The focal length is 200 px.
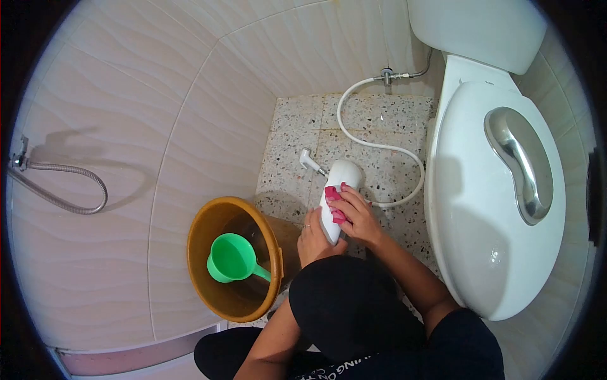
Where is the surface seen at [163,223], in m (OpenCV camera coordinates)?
(-0.409, 0.075, 0.449)

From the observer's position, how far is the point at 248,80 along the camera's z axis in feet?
2.266

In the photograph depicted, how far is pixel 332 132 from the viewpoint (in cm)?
76.6

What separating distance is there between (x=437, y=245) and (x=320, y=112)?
0.726m

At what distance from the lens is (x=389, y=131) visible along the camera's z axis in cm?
67.3

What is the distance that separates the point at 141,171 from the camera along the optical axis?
38.6 cm

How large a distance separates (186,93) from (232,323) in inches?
41.00

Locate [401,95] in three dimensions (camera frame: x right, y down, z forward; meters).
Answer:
(0.402, -0.423, 0.656)

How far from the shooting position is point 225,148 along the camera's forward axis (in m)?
0.667

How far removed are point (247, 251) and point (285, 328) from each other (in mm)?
285

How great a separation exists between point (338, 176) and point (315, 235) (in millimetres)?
170

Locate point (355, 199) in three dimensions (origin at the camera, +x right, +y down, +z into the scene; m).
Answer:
(0.112, 0.005, 0.417)

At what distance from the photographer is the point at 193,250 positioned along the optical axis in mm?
533

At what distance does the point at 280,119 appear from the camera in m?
0.865

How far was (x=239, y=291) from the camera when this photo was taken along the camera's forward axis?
540 mm

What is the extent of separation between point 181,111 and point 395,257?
2.277 ft

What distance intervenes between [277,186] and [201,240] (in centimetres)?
39.2

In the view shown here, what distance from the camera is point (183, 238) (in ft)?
1.674
